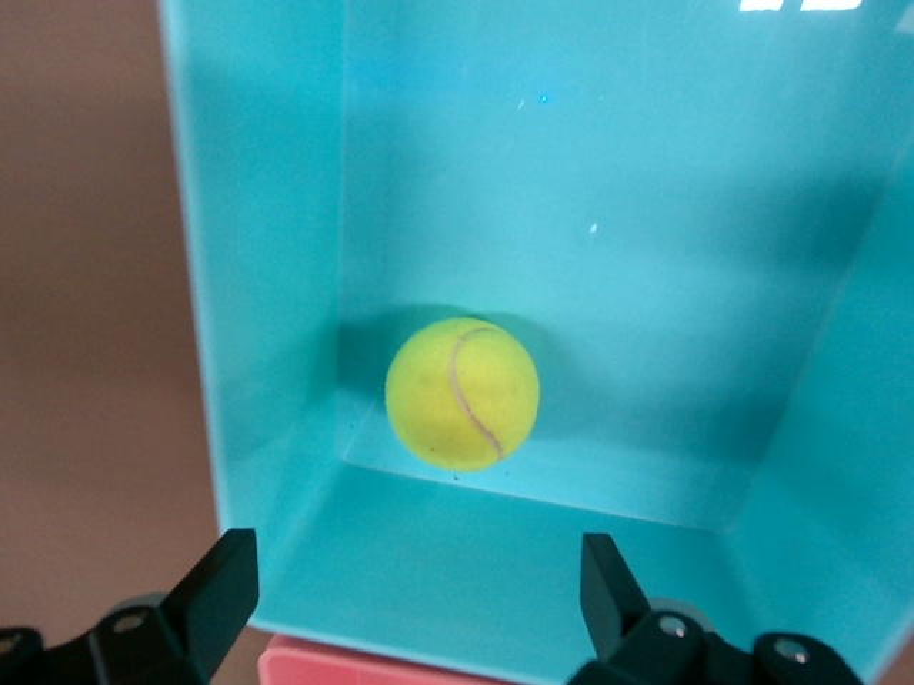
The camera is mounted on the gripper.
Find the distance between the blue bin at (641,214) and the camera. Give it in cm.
Maybe 22.2 centimetres.
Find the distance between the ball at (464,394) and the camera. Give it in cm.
Maybe 20.4 centimetres.
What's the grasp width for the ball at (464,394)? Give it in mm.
Probably around 60 millimetres.
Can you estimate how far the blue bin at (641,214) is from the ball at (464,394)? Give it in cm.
The distance is about 10.2 centimetres.
